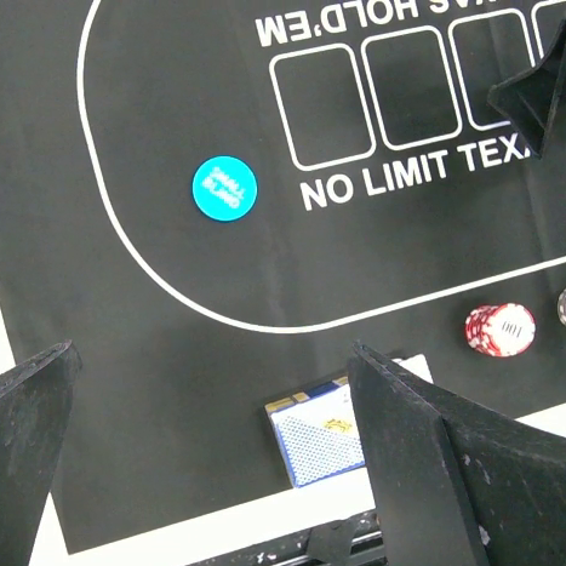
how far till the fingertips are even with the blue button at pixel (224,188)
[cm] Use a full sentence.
The along-axis distance from the fingertips to the blue button at pixel (224,188) works out to 22.2 centimetres.
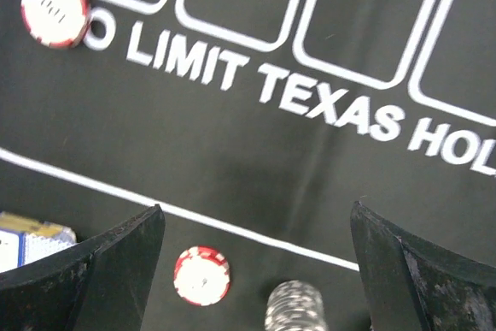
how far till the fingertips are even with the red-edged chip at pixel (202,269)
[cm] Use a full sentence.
The along-axis distance from the fingertips to the red-edged chip at pixel (202,269) works out to 2.0 centimetres.
